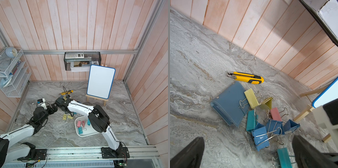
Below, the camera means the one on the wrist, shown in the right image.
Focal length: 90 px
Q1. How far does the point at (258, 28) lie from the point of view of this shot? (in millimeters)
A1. ~440 millimeters

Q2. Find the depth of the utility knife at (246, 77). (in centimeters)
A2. ~31.7 centimeters

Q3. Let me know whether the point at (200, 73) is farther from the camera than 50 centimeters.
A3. no

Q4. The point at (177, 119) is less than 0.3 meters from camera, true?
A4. yes

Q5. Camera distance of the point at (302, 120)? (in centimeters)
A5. ~41.5 centimeters

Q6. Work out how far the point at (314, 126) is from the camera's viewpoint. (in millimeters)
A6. ~447 millimeters

